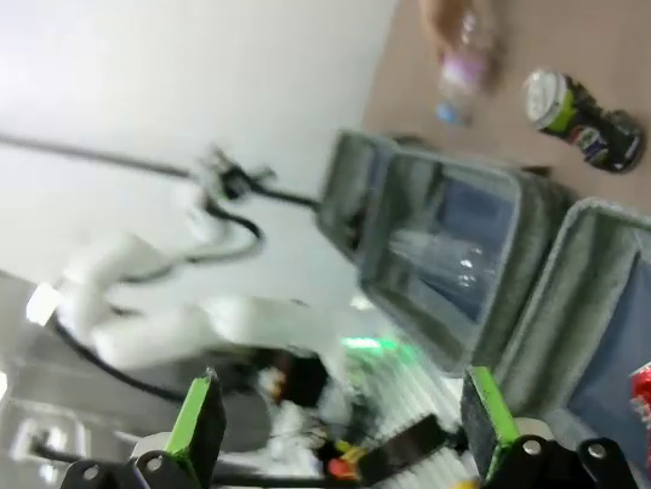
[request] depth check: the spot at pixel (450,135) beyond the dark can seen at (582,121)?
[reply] Yes
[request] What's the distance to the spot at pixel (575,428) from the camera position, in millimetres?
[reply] 343mm
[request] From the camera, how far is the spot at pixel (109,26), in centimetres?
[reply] 117.0cm
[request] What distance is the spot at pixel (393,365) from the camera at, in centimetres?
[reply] 94.7cm
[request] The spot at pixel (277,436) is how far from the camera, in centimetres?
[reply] 120.5cm
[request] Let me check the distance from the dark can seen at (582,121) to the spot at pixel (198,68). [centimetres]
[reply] 124.1cm
